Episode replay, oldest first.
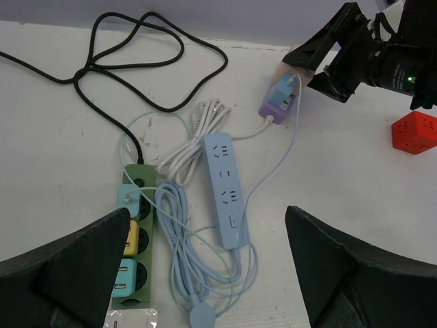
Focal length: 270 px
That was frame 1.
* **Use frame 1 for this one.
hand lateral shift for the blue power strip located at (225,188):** Right by 1.3 centimeters.
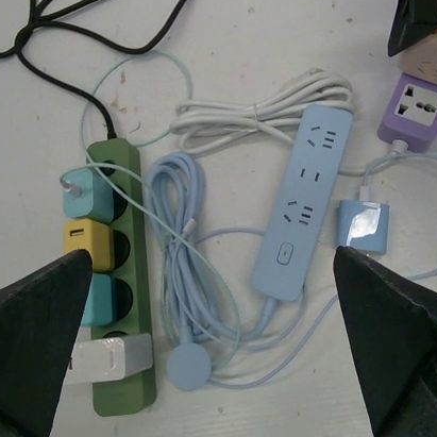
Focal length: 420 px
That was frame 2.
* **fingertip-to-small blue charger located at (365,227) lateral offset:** Right by 11.8 centimeters.
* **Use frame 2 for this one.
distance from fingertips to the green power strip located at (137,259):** 25.0 centimeters.
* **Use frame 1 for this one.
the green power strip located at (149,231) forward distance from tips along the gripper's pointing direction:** 9.7 centimeters.
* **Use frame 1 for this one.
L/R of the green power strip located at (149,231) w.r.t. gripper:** Left.
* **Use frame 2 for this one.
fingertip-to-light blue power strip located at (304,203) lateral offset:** Right by 6.7 centimeters.
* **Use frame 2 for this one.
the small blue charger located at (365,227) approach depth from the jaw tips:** 12.5 centimeters.
